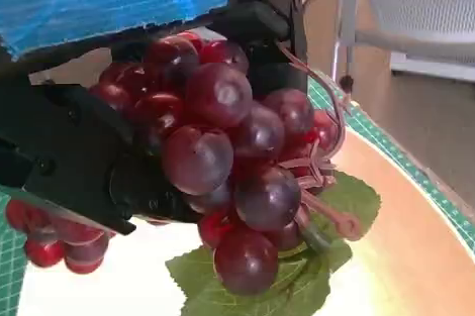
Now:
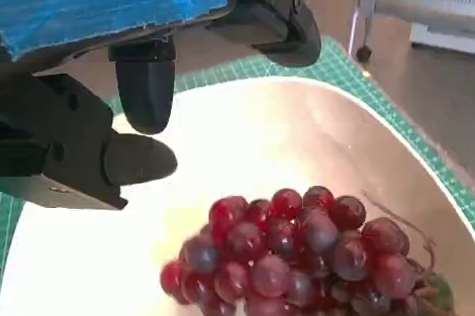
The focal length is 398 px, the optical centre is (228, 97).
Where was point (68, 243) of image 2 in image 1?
[77, 284]
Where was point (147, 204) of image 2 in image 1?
[152, 240]
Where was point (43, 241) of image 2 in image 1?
[54, 283]
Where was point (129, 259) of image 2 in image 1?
[138, 297]
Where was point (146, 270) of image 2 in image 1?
[155, 306]
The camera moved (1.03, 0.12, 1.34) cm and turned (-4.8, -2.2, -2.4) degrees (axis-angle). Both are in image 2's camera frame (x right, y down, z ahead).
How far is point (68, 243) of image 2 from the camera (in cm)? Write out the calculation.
In image 1: (77, 284)
Lens distortion: small
Corrected for the turn = (77, 284) rotated by (4.8, 2.2, 2.4) degrees = (92, 237)
Parallax in x = 92 - 68 = 24 px
Pixels from centre = 92 - 228 = -136 px
Depth = (focal length * move right - pixels from centre * move ahead) / parallax = (398 * 1.03 - (-136) * 1.34) / 24 = (409.94 - (-182.24)) / 24 = 592.18 / 24 = 24.7 cm
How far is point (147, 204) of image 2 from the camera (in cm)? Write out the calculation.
In image 1: (152, 240)
Lens distortion: small
Corrected for the turn = (152, 240) rotated by (4.8, 2.2, 2.4) degrees = (164, 200)
Parallax in x = 164 - 147 = 17 px
Pixels from centre = 164 - 228 = -64 px
Depth = (focal length * move right - pixels from centre * move ahead) / parallax = (398 * 1.03 - (-64) * 1.34) / 17 = (409.94 - (-85.76)) / 17 = 495.7 / 17 = 29.2 cm
